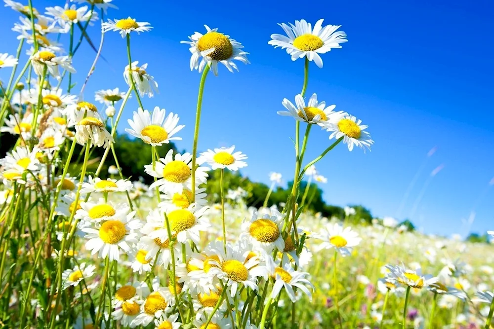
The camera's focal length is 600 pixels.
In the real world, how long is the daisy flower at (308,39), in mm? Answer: 43 mm
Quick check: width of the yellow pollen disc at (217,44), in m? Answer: 0.018 m
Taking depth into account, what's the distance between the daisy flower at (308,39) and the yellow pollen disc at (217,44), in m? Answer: 0.057 m
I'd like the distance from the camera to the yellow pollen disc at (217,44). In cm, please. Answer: 30.5 cm
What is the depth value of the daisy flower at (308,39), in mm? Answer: 333 mm
